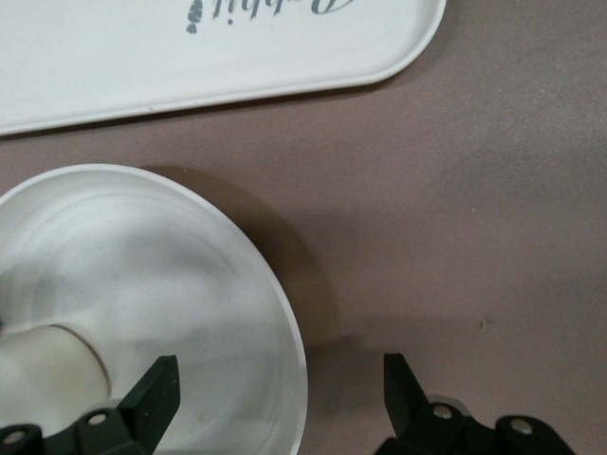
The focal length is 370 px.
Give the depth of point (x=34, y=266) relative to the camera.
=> It's 197mm away.
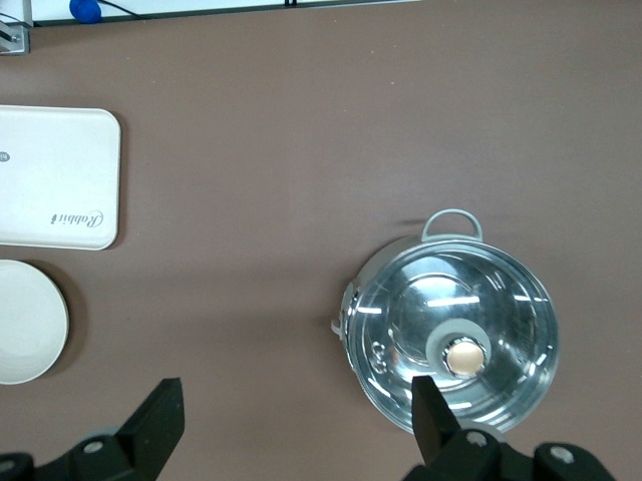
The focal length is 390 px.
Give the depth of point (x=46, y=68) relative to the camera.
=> It's 611mm away.
